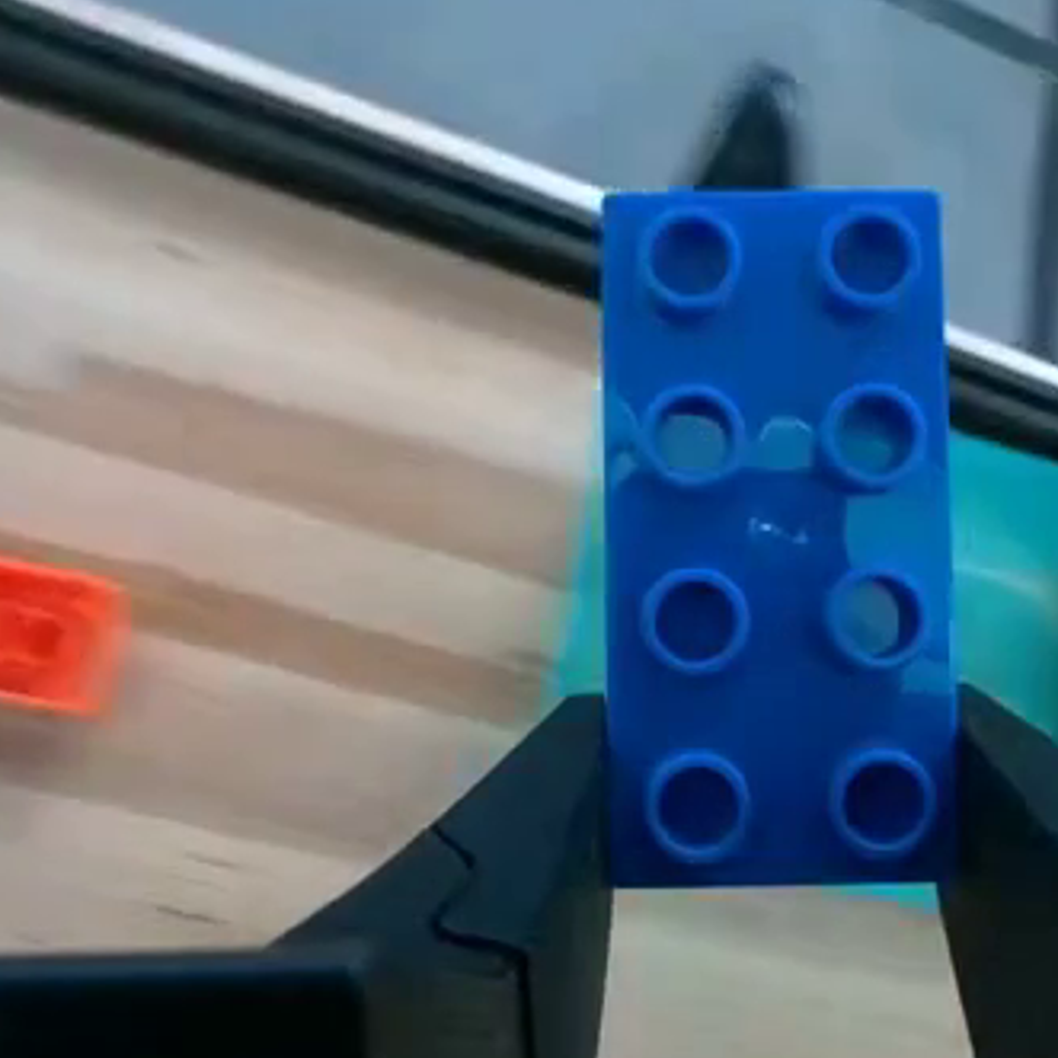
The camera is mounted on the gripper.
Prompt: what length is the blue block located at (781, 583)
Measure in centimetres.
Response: About 6.2 cm.

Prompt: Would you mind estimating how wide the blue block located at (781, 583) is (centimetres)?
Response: About 3.0 cm.

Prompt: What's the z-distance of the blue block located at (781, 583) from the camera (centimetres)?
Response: About 9.2 cm.

